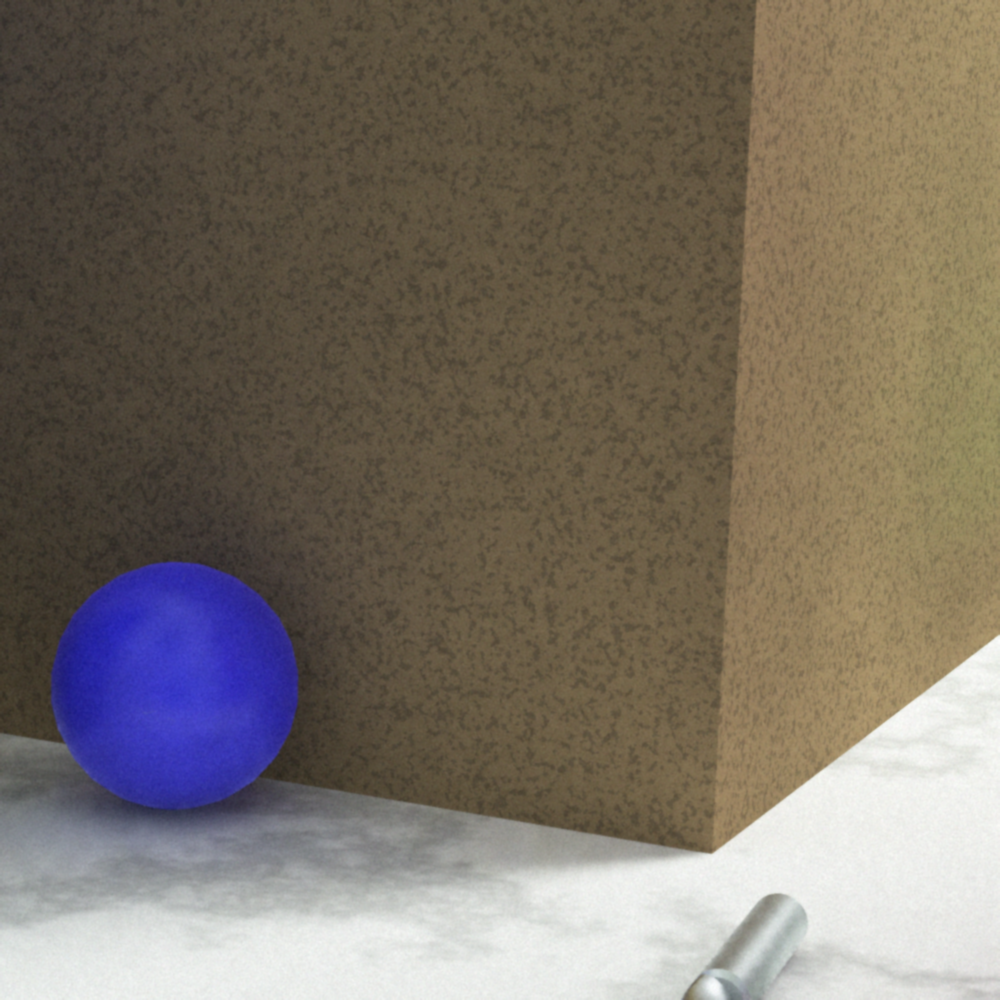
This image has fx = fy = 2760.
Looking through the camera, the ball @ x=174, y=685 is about 46.0 cm away.
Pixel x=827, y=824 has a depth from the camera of 48.7 cm.
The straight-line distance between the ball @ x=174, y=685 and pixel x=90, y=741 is 1.9 cm.
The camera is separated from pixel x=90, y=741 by 46.6 cm.
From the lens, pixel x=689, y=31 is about 44.7 cm away.
